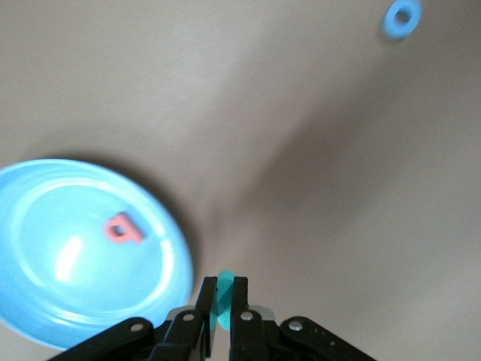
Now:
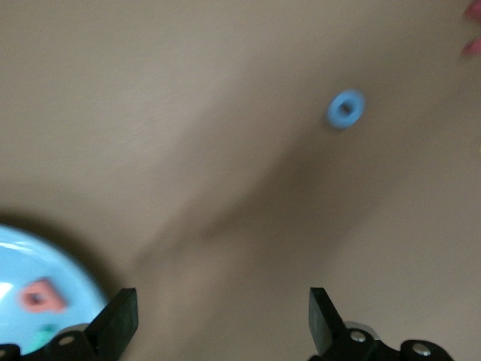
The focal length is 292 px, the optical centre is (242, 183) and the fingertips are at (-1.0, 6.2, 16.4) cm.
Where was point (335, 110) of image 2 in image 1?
[391, 19]
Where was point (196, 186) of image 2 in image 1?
[252, 114]
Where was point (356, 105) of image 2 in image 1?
[413, 12]
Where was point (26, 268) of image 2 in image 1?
[107, 205]
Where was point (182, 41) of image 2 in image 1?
out of view
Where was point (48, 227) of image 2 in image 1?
[121, 167]
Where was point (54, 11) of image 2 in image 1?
out of view
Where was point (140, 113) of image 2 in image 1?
[194, 45]
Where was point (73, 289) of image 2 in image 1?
[148, 222]
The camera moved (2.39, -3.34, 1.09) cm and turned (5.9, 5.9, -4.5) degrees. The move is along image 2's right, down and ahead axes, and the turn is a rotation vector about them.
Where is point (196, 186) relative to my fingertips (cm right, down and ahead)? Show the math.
Match in image 1: (252, 114)
Lens distortion: small
Corrected for the turn = (252, 114) rotated by (-5.9, -5.9, 4.5) degrees = (226, 145)
Disparity in y = 145 - 186 = -41 px
Pixels from centre = 145 - 183 = -38 px
Depth = (focal length · move down - pixels from centre · move ahead) / disparity = (292 · (-3.34) - (-38) · 1.09) / (-41) = (-975.28 - (-41.42)) / (-41) = -933.86 / (-41) = 22.8 cm
Right of the camera = (x - centre x) · depth / focal length = (196 - 242) · 22.8 / 292 = -3.6 cm
Down from the camera = (y - centre y) · depth / focal length = (186 - 183) · 22.8 / 292 = 0.2 cm
Offset = (right, down, depth) - fingertips = (-3.6, 0.2, 22.8) - (-1.0, 6.2, 16.4) = (-2.6, -6.0, 6.4) cm
Is that point where the fingertips would close? no
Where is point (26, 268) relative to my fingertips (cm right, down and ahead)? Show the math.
Match in image 1: (107, 205)
Lens distortion: small
Corrected for the turn = (107, 205) rotated by (-5.9, -5.9, 4.5) degrees = (64, 225)
Disparity in y = 225 - 268 = -43 px
Pixels from centre = 225 - 183 = 42 px
Depth = (focal length · move down - pixels from centre · move ahead) / disparity = (292 · (-3.34) - 42 · 1.09) / (-43) = (-975.28 - 45.78) / (-43) = -1021.06 / (-43) = 23.7 cm
Right of the camera ≈ -17.8 cm
Down from the camera ≈ 7.0 cm
Offset = (right, down, depth) - fingertips = (-17.8, 7.0, 23.7) - (-1.0, 6.2, 16.4) = (-16.8, 0.8, 7.3) cm
Is that point where the fingertips would close? no
